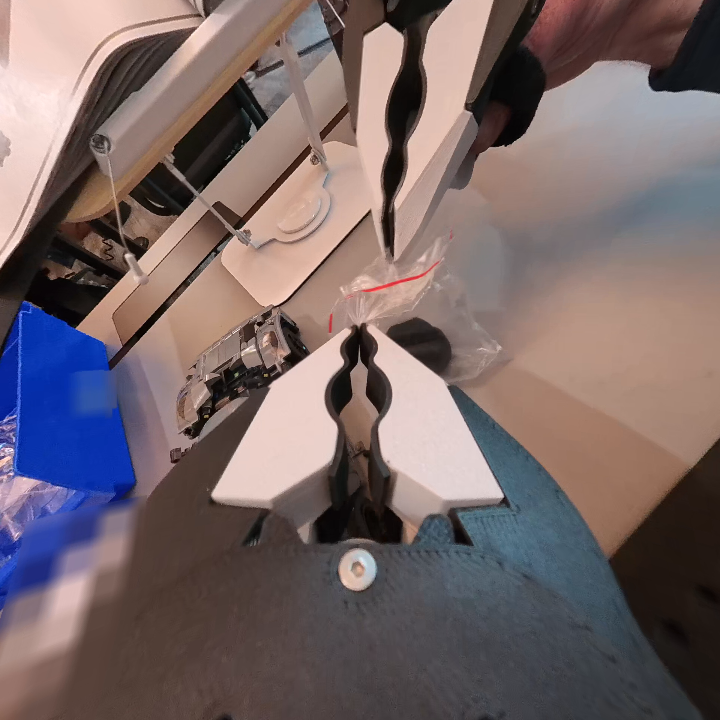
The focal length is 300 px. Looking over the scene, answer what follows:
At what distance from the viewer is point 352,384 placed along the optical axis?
0.865ft

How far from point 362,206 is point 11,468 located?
1.773ft

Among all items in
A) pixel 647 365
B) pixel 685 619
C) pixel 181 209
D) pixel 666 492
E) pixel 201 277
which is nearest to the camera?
pixel 685 619

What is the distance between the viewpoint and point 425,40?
0.408 feet

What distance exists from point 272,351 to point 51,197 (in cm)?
18.4

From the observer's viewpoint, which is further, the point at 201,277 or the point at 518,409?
the point at 201,277

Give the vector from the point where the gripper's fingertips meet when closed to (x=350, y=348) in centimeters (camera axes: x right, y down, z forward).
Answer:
(-0.4, 1.1, -3.1)

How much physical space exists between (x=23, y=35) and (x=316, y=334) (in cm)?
25.9

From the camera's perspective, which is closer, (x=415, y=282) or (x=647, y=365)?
(x=415, y=282)

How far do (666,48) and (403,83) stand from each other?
14.1cm

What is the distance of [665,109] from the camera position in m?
0.242

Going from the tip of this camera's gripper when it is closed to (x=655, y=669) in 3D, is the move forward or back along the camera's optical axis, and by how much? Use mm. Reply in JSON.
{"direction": "back", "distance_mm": 109}

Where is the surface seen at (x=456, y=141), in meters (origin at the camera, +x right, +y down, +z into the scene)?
(0.040, -0.090, 0.124)

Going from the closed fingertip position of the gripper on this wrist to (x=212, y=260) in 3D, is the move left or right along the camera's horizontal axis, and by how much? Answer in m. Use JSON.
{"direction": "left", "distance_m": 0.217}

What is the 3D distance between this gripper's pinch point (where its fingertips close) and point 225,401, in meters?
0.161

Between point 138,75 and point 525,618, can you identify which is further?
point 138,75

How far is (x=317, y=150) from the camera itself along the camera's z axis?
366mm

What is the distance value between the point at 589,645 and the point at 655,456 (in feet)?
0.608

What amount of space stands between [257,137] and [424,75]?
51.6cm

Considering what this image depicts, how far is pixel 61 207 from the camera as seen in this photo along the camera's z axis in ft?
0.726

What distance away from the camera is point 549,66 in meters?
0.155

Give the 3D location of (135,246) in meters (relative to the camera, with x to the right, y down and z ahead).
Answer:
(-1.242, -0.625, 1.669)

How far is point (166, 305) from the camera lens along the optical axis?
1.458 feet

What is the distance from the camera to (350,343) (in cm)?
12.0

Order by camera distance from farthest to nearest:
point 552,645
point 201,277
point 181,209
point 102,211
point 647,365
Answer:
point 181,209, point 201,277, point 102,211, point 647,365, point 552,645

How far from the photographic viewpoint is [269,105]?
2042 millimetres

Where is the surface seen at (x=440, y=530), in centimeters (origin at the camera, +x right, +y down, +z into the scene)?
(1.5, 3.2, 5.7)
